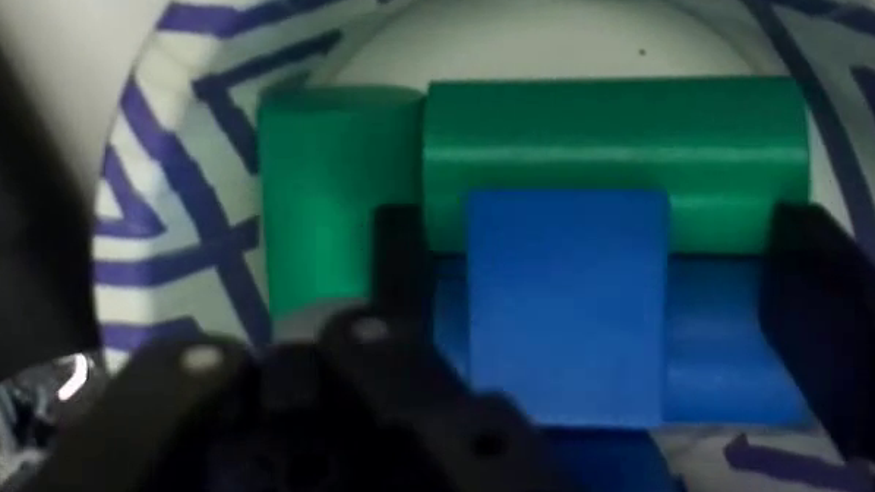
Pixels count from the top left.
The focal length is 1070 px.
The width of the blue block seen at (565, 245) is 27 mm.
